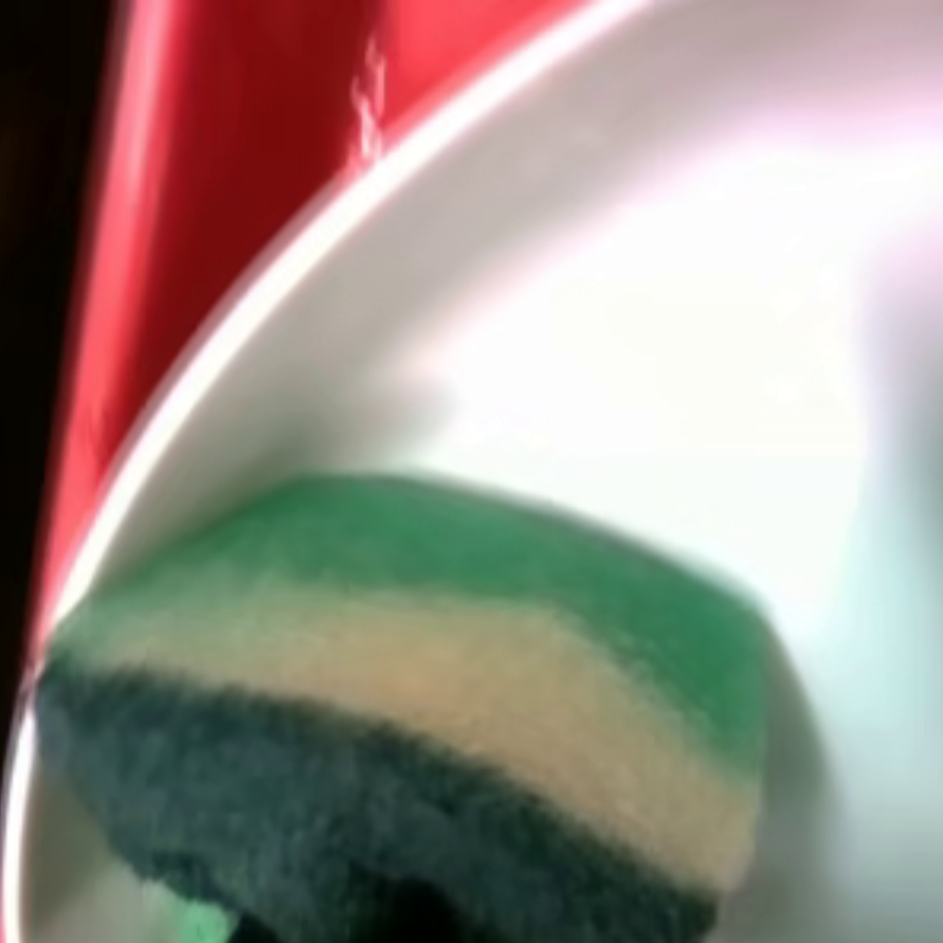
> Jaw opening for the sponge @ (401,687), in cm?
3.5 centimeters
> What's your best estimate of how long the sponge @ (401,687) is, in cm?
6.0 centimeters
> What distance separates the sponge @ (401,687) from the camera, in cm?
8.1 centimeters
